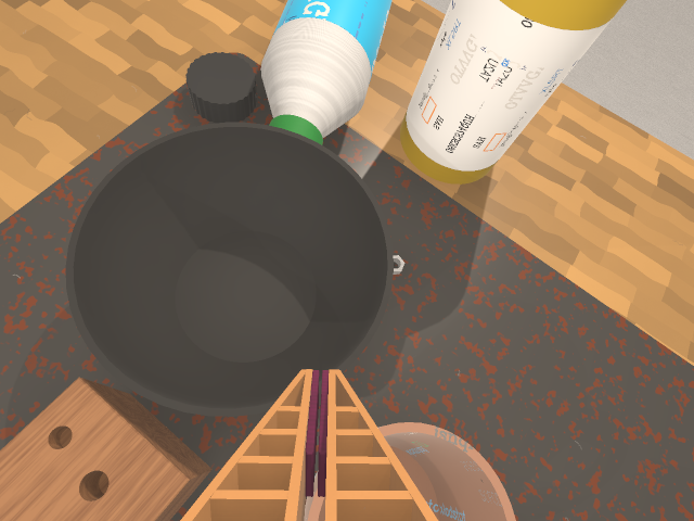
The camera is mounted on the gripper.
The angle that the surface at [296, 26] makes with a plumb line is 63°.
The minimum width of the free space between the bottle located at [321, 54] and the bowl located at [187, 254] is 0.013 m.
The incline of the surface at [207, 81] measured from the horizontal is 0°.
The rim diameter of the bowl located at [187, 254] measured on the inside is 0.118 m.
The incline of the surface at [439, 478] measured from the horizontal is 84°.
